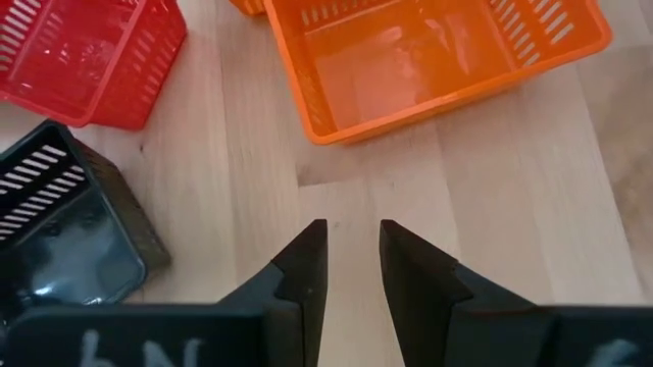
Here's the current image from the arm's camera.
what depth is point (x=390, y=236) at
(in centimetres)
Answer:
9.6 cm
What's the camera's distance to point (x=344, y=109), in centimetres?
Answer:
21.8 cm
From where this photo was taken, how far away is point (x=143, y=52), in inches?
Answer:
8.1 in
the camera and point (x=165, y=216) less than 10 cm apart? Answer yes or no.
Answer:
No
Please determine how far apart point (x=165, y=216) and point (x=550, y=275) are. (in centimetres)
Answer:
24.2 cm
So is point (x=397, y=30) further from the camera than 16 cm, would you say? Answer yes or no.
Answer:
Yes
